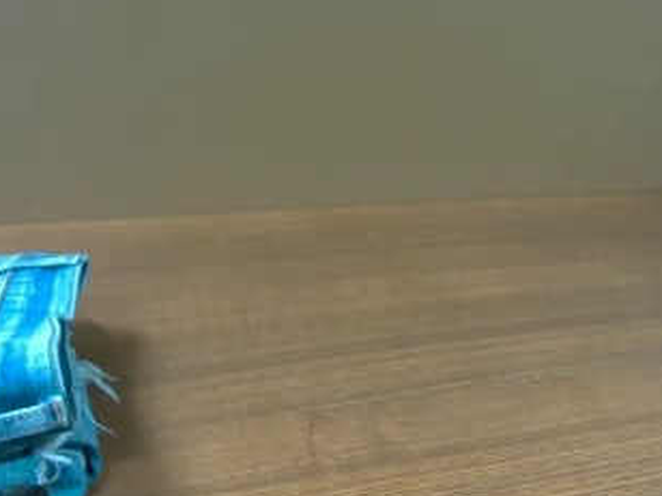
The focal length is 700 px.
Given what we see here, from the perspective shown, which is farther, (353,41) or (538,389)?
(353,41)

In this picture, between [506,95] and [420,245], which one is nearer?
[420,245]

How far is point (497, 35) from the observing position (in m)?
0.60

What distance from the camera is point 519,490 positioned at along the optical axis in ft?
1.09

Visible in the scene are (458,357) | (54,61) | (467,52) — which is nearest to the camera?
(458,357)

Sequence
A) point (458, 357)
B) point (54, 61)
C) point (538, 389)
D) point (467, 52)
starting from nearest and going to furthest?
point (538, 389) < point (458, 357) < point (54, 61) < point (467, 52)

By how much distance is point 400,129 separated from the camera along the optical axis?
0.62 metres

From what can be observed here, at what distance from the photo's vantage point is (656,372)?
422 mm

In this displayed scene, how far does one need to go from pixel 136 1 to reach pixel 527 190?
386 millimetres

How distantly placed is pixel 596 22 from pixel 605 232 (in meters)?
0.19

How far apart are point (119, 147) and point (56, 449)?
334mm

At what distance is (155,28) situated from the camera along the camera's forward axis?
1.790 ft

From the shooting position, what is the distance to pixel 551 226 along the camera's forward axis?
2.036ft

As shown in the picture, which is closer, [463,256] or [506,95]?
[463,256]

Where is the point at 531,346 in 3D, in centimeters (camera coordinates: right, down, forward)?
(13.3, 6.5, 44.8)

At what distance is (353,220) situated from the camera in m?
0.62

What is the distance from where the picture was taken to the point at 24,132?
564 mm

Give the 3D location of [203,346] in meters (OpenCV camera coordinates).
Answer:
(-0.078, 0.062, 0.441)

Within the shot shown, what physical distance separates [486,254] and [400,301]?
111 millimetres

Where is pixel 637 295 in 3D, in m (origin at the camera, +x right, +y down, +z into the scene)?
(0.234, 0.036, 0.510)

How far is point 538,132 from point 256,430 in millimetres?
418

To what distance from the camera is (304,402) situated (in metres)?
0.39

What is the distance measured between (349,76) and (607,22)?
23.9cm
